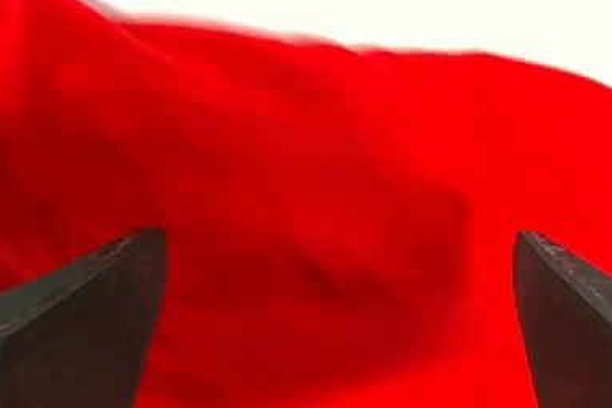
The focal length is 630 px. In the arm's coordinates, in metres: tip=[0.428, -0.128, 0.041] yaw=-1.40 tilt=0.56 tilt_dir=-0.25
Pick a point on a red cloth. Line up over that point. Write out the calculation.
Red cloth: pixel (341, 199)
Where the gripper would land: (320, 210)
Gap right in the picture ≈ 0.005 m
Gap up in the picture ≈ 0.002 m
Picture right, in the arm's axes = (cos(yaw), sin(yaw)) = (cos(-1.40), sin(-1.40)) = (0.170, -0.985)
Picture up, in the arm's axes = (-sin(yaw), cos(yaw)) = (0.985, 0.170)
Move = gap right × picture right + gap up × picture up = 0.005 × (0.170, -0.985) + 0.002 × (0.985, 0.170) = (0.003, -0.005) m
Goal = tip + move = (0.428, -0.128) + (0.003, -0.005) = (0.431, -0.133) m
Distance to move = √(0.003² + (-0.005)²) = 0.006 m
Lined up before the move (within 0.02 m)? 0.006 < 0.02, so yes
